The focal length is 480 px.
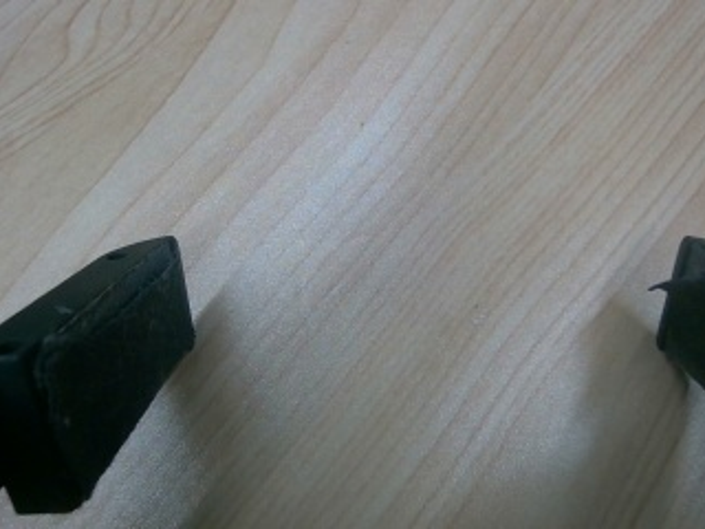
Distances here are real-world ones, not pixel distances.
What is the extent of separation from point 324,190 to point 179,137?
3.8 centimetres

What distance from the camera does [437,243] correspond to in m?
0.10

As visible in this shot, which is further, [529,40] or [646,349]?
[529,40]

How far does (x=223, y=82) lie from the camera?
0.405 ft

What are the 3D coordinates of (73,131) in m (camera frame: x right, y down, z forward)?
(-0.067, -0.032, 0.120)

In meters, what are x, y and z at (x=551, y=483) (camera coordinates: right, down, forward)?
(0.036, 0.040, 0.083)

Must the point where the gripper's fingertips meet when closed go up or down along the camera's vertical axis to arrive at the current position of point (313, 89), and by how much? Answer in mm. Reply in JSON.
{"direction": "up", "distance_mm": 46}

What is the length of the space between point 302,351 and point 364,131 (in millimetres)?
54

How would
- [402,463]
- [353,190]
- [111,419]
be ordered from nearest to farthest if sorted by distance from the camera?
[111,419]
[402,463]
[353,190]

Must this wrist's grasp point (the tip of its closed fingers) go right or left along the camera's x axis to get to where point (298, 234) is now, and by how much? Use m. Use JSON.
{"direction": "left", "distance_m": 0.031}

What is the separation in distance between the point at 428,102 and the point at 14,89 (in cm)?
10.4

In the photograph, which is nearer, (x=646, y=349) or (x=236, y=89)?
(x=646, y=349)

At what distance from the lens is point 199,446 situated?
0.09 meters

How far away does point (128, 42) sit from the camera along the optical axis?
0.429 feet

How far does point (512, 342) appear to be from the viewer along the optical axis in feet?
0.31

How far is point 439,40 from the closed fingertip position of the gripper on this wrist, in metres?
0.06

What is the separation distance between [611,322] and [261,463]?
74 mm

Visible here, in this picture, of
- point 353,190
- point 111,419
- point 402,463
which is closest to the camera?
point 111,419

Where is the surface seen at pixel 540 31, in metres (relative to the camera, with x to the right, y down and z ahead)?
(0.051, -0.062, 0.124)

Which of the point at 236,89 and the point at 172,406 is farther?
the point at 236,89

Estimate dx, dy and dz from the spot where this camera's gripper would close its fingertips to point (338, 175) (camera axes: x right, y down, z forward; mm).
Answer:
(-22, -22, 0)

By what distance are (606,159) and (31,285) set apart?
0.13 m

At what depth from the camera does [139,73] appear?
0.13 metres

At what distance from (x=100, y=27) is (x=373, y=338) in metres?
0.11

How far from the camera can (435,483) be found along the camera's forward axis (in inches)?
3.34

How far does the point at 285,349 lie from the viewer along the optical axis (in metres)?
0.10

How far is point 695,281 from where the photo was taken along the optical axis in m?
0.07
